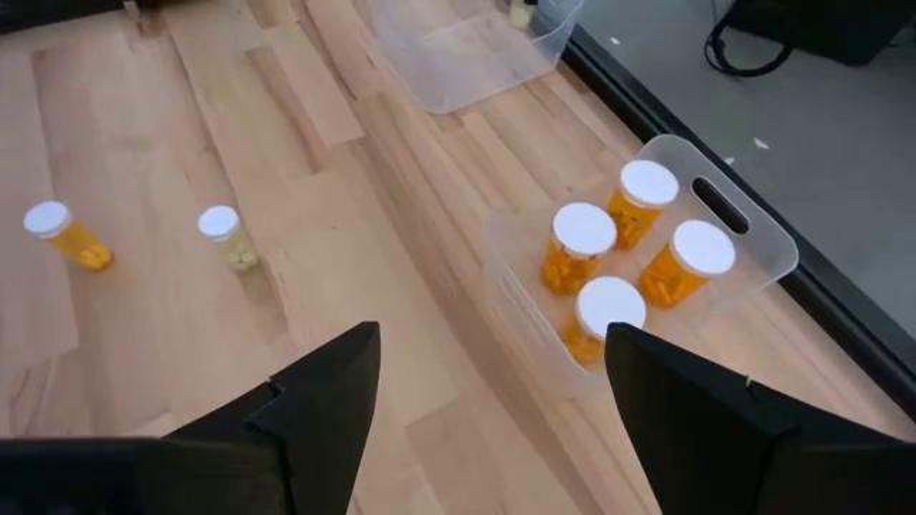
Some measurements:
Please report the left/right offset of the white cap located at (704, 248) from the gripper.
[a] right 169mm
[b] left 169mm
a
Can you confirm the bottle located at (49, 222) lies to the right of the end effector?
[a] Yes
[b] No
b
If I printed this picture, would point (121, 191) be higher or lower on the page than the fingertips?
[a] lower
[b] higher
b
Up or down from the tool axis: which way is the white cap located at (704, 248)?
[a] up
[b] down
b
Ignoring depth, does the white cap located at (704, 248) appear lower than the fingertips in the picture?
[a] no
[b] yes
a
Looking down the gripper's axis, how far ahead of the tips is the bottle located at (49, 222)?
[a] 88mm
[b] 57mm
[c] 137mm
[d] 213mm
d
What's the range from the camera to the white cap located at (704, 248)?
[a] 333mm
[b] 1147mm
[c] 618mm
a
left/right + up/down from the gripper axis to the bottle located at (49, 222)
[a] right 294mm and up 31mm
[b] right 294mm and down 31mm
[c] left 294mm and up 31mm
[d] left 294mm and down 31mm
d
